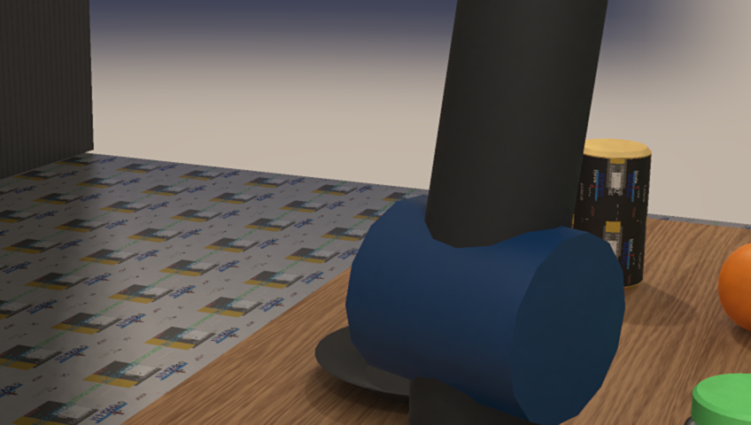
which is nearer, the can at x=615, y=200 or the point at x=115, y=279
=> The can at x=615, y=200.
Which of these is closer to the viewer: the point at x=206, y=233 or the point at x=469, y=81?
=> The point at x=469, y=81.
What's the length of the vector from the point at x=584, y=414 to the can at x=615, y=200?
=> 0.29 metres.
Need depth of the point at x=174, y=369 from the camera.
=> 3.56 metres.
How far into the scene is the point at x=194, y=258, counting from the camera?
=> 4.55 metres.
